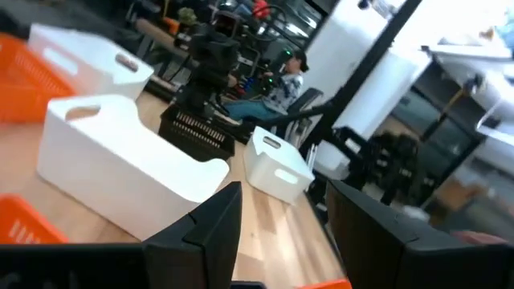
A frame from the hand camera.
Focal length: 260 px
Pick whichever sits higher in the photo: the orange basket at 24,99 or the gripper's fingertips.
the orange basket at 24,99
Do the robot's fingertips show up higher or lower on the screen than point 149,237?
higher
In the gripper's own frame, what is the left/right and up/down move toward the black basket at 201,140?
13.1 cm left, 11.3 cm down
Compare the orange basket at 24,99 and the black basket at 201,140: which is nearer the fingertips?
orange basket
